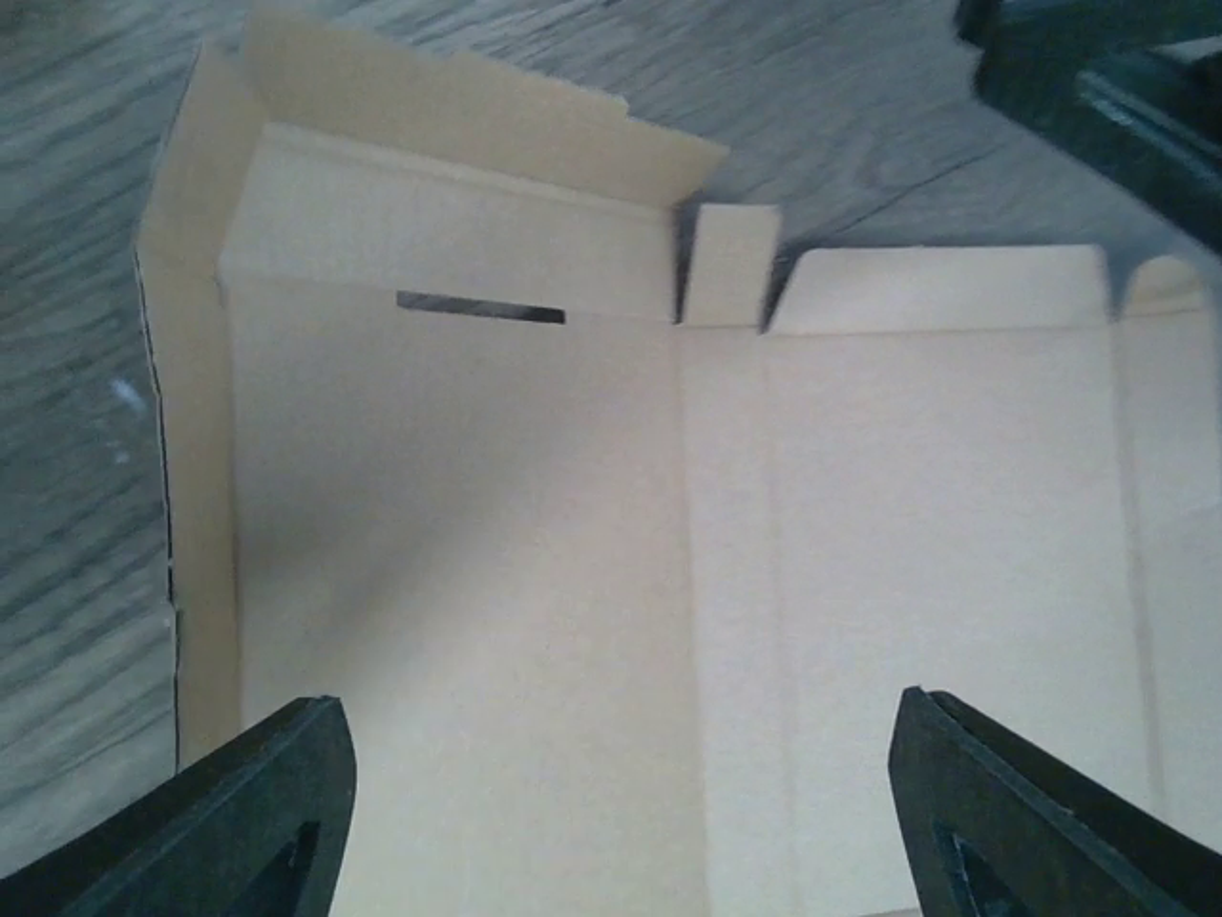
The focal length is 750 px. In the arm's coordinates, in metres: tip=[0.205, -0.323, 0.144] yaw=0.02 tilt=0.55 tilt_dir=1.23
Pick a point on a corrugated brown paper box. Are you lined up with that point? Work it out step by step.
Corrugated brown paper box: pixel (617, 568)
Spot straight below the gripper: (530, 615)
Gap right in the picture ~ 0.027 m
Gap up in the picture ~ 0.013 m
Picture right, in the arm's axes = (cos(yaw), sin(yaw)) = (cos(0.02), sin(0.02)) = (1.000, 0.020)
Picture up, in the arm's axes = (-sin(yaw), cos(yaw)) = (-0.020, 1.000)
Move = gap right * picture right + gap up * picture up = 0.027 * (1.000, 0.020) + 0.013 * (-0.020, 1.000) = (0.027, 0.014) m
Target = tip + move = (0.205, -0.323) + (0.027, 0.014) = (0.232, -0.309) m
Distance to move = sqrt(0.027**2 + 0.014**2) = 0.030 m
Lined up (within 0.02 m)? 0.030 >= 0.02, so no
